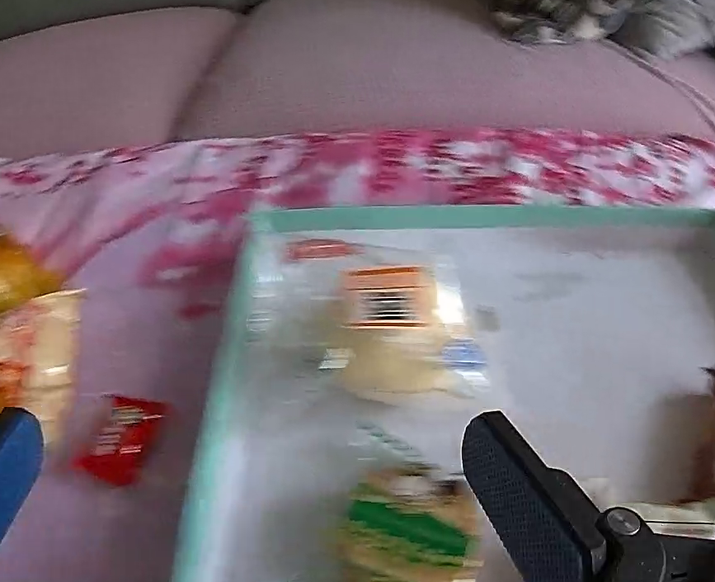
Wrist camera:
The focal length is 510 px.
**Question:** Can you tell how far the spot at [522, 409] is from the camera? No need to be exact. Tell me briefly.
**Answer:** Roughly 21 cm.

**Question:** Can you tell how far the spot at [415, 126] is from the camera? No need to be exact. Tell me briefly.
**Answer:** Roughly 40 cm.

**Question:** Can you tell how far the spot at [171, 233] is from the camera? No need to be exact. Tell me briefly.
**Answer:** Roughly 29 cm.

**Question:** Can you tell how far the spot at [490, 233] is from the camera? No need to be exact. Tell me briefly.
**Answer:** Roughly 27 cm.

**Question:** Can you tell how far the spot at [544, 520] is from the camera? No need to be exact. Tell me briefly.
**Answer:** Roughly 8 cm.

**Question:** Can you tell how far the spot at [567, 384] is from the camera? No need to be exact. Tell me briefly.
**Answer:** Roughly 22 cm.

